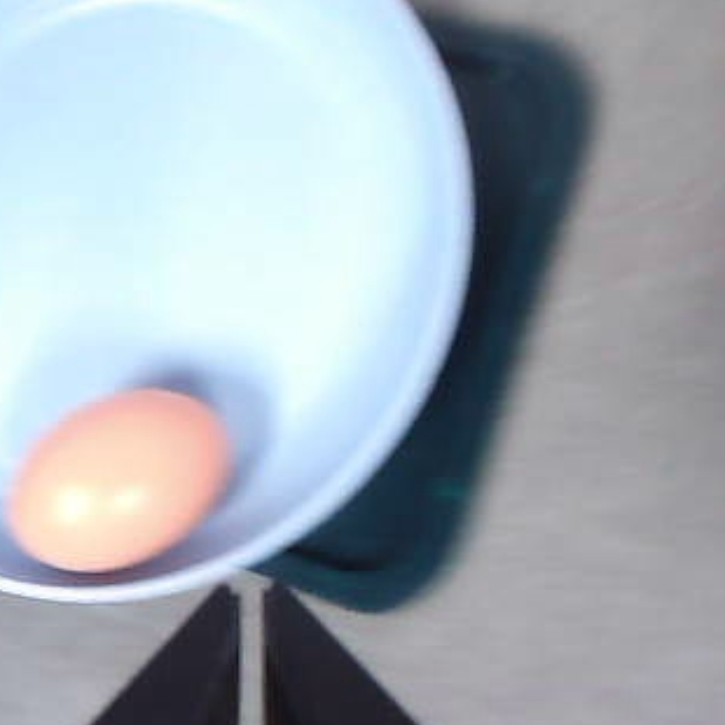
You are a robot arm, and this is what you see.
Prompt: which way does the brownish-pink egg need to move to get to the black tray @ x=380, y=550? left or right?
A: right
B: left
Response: A

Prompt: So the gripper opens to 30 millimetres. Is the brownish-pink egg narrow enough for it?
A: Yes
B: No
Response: B

